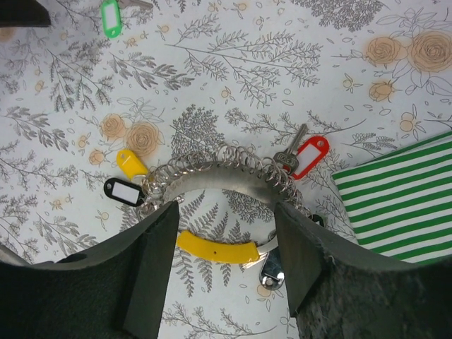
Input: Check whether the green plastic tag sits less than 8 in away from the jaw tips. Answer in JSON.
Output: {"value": false}
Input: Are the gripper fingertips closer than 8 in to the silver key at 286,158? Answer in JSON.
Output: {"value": true}
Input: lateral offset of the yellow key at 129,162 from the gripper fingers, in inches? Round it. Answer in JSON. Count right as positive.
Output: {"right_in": -4}
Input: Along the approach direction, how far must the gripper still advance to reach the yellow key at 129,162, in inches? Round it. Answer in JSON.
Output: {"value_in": 4}
